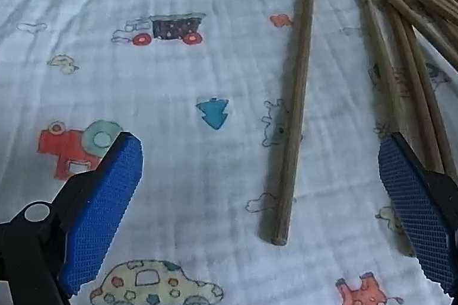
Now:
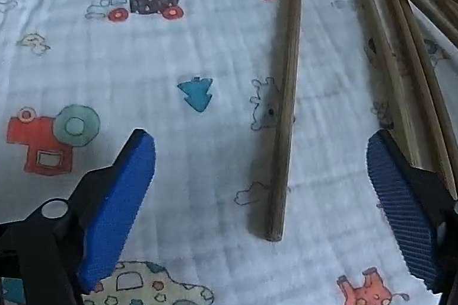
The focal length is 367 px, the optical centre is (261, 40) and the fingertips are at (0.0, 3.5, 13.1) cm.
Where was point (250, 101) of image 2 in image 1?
[261, 120]
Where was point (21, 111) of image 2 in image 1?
[51, 124]
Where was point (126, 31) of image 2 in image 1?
[149, 54]
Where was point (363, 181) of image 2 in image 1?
[364, 192]
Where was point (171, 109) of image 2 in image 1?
[189, 126]
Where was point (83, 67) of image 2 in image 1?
[109, 87]
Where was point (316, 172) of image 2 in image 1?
[320, 185]
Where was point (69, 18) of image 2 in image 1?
[95, 41]
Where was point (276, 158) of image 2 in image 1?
[284, 171]
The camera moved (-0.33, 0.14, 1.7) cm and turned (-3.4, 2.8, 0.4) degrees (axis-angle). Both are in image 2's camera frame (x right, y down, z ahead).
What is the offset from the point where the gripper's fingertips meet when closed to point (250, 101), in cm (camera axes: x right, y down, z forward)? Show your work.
Same point in image 1: (261, 120)
Lens distortion: small
Without the rotation = (261, 120) rotated by (3.4, -2.8, -0.4) degrees = (244, 98)
Parallax in x = 244 - 250 = -6 px, too small to triangulate
Depth by eye ~ 16.3 cm
Right of the camera = (x - centre x) * depth / focal length = (250 - 261) * 16.3 / 367 = -0.5 cm
Down from the camera = (y - centre y) * depth / focal length = (101 - 40) * 16.3 / 367 = 2.7 cm
Offset = (right, down, depth) - fingertips = (-0.5, 2.7, 16.3) - (0.0, 3.5, 13.1) = (-0.5, -0.8, 3.2) cm
Is that point where the fingertips would close? no
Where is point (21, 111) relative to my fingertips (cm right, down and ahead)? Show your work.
Same point in image 1: (51, 124)
Lens distortion: too large to triangulate
Depth by eye ~ 13.8 cm
Right of the camera ~ -10.9 cm
Down from the camera ~ 3.2 cm
Offset = (right, down, depth) - fingertips = (-10.9, 3.2, 13.8) - (0.0, 3.5, 13.1) = (-10.9, -0.3, 0.7) cm
Is that point where the fingertips would close? no
